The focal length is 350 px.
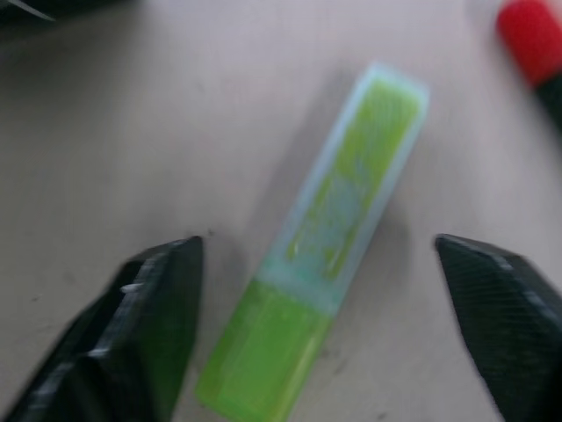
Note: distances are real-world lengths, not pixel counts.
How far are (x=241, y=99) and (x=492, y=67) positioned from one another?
0.096 meters

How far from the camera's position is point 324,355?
98 mm

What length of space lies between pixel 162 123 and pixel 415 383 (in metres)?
0.109

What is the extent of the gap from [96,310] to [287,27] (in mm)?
112

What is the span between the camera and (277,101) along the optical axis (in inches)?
4.67

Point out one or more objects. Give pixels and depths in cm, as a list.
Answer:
- light-green highlighter (324,264): 9.1 cm

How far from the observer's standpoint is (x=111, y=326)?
0.196ft

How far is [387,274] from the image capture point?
0.104 m

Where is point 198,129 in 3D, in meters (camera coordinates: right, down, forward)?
(-0.026, -0.026, 0.114)

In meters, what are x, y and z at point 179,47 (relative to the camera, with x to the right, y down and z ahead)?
(-0.034, -0.057, 0.120)

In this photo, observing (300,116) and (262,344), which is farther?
(300,116)

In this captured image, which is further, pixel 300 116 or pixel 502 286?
pixel 300 116

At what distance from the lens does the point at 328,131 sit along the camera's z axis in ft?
0.385

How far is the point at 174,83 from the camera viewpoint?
117mm

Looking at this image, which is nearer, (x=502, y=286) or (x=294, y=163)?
(x=502, y=286)

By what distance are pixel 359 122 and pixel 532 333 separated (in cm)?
6.6

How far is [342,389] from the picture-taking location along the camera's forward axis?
0.314 feet

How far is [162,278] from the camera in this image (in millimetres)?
70
